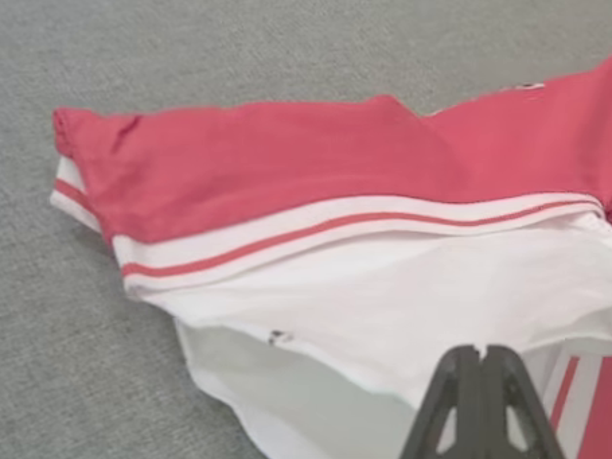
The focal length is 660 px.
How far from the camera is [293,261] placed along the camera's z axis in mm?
194

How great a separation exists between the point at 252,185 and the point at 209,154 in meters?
0.016

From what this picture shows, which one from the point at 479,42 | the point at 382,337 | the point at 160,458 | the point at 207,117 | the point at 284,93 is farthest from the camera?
the point at 479,42

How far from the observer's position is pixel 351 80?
11.51 inches

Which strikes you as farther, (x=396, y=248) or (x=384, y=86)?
(x=384, y=86)

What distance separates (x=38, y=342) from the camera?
0.193 m

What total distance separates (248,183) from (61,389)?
77 millimetres

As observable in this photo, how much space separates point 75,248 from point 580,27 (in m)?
0.306

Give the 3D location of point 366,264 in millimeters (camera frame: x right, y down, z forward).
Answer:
(17, 10, 192)

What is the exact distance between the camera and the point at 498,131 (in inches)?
10.47

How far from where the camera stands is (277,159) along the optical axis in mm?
222

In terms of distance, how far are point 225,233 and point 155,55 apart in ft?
0.370

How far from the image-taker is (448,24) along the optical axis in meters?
0.345

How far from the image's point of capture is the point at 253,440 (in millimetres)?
182

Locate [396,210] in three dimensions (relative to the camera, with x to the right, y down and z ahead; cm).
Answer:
(2.8, -0.6, 21.0)

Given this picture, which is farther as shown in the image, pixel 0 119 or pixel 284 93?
pixel 284 93

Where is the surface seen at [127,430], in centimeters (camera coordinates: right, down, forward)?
(-4.5, 5.2, 18.0)

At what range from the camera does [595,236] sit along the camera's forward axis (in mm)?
196

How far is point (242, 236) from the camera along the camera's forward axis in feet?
0.658

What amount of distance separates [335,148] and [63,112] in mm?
81

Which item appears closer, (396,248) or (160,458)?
(160,458)

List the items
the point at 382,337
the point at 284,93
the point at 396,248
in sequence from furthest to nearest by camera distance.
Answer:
the point at 284,93
the point at 396,248
the point at 382,337
